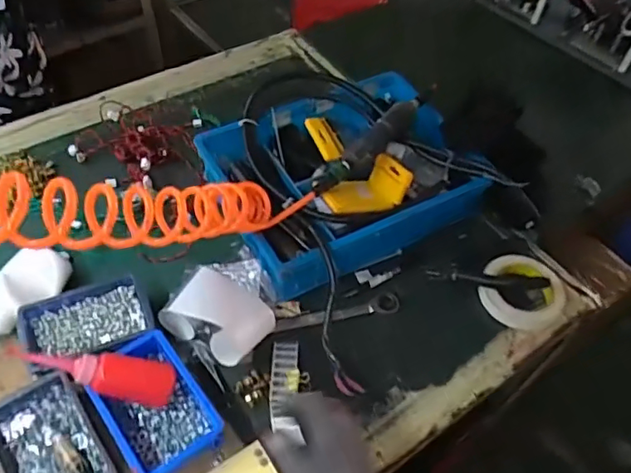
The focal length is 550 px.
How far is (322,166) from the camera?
2.793ft

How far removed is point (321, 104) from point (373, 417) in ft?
1.61

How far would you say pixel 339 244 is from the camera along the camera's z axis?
28.76 inches

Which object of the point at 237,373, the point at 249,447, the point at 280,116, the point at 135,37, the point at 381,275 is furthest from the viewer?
the point at 135,37

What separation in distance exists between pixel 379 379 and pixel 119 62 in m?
1.64

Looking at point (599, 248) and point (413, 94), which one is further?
point (599, 248)

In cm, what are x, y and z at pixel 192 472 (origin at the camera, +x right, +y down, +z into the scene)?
(-13.2, 25.3, 58.4)

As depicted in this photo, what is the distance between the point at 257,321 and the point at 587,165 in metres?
0.82

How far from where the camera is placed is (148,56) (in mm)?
1940

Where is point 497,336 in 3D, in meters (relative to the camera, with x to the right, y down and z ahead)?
(0.242, 0.133, 0.724)

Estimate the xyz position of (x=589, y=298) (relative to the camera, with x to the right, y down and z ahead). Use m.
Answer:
(0.385, 0.087, 0.766)

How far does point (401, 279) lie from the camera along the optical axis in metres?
0.77

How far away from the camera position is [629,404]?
1.49m

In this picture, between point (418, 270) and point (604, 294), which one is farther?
point (604, 294)

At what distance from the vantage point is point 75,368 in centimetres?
57.0

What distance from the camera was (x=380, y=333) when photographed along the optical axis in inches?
28.10

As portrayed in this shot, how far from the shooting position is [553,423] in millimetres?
1335

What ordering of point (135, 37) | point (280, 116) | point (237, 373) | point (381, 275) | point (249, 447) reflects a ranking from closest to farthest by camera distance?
point (249, 447), point (237, 373), point (381, 275), point (280, 116), point (135, 37)

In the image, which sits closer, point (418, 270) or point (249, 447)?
point (249, 447)

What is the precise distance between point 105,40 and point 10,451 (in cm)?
159.8

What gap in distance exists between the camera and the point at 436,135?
845 millimetres

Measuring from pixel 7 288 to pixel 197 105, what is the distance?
44.8cm

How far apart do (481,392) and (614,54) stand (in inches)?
32.60
